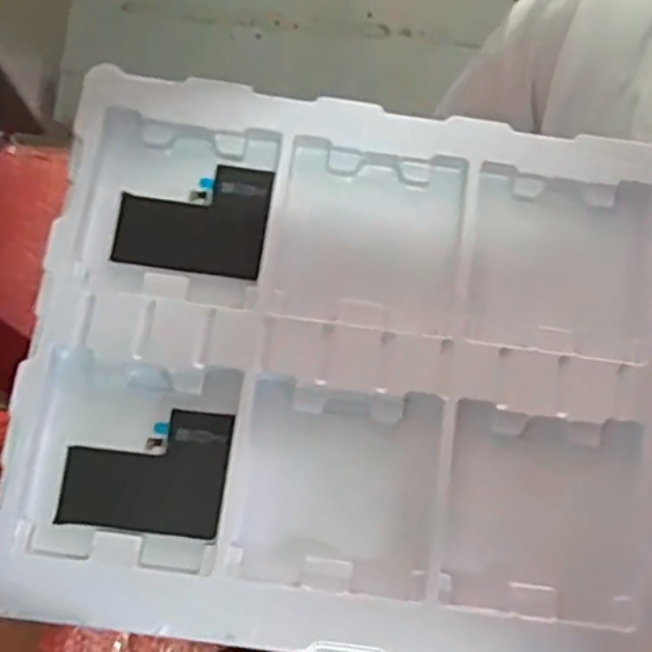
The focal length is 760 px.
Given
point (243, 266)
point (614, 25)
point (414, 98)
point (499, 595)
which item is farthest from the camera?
point (414, 98)

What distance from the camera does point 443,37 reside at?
1105 mm

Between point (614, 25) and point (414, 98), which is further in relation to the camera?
point (414, 98)

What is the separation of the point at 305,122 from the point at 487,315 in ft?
0.457

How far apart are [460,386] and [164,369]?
0.146 meters

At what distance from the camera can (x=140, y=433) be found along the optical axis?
0.372 m

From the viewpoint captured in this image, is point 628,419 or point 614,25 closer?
point 628,419

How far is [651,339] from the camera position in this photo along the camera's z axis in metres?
0.384

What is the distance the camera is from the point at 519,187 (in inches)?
16.05

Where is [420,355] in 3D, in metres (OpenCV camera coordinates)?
(0.048, 0.015, 0.376)

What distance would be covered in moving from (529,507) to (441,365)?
8.4 centimetres

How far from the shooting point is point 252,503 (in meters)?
0.362

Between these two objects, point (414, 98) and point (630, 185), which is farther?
point (414, 98)

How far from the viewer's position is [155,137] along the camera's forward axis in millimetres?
411

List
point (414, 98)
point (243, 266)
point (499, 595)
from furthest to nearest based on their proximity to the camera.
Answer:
1. point (414, 98)
2. point (243, 266)
3. point (499, 595)

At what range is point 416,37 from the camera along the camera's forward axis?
1.114 m

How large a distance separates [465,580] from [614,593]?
7.2cm

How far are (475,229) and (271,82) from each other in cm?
82.4

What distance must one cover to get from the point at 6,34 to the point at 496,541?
1.175 ft

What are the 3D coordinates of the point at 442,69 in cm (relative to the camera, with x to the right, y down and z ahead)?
(17.4, -37.4, 114.1)

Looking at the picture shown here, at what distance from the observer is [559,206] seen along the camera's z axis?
407 millimetres

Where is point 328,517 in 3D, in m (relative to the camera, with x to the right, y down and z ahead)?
(0.002, 0.094, 0.364)

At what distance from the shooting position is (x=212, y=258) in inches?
15.61
